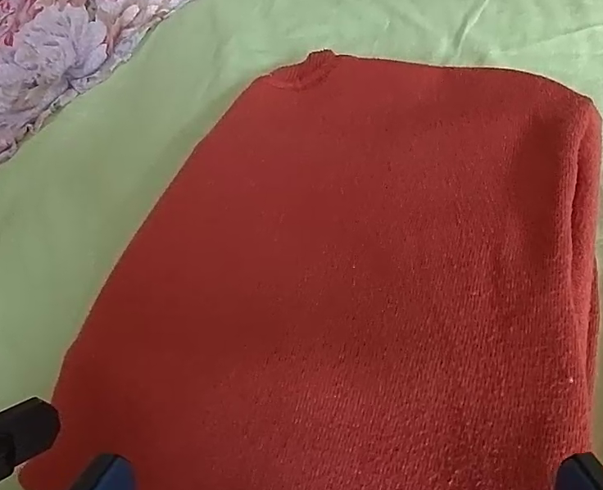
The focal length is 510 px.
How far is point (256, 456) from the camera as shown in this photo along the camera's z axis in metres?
0.170

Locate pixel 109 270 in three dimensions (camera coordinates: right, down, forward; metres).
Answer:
(-0.130, 0.015, 0.325)

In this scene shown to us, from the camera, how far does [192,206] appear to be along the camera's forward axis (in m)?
0.263

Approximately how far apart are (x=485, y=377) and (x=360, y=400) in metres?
0.044

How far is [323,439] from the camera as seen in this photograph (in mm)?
166

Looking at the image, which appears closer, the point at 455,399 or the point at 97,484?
the point at 97,484

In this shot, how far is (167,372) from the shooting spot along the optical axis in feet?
0.669

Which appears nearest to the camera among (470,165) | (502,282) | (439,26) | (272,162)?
(502,282)

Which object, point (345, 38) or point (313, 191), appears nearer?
point (313, 191)

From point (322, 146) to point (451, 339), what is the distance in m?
0.139

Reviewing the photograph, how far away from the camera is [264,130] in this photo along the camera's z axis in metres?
0.304

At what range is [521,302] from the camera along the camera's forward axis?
0.169 meters

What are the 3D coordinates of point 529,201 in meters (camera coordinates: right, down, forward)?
(0.095, -0.021, 0.197)

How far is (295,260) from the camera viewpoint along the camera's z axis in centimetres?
21.9

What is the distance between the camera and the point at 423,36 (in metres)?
0.373

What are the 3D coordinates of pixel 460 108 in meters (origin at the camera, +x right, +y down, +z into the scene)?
(0.084, -0.076, 0.258)

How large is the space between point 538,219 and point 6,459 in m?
0.210

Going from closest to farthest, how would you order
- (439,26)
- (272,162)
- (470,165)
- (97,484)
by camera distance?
1. (97,484)
2. (470,165)
3. (272,162)
4. (439,26)

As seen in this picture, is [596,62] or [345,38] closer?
[596,62]

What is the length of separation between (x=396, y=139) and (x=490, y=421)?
158mm

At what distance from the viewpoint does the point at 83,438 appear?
20.1 cm

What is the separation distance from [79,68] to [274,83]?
0.399 metres

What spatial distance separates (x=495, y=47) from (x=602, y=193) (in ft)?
0.509
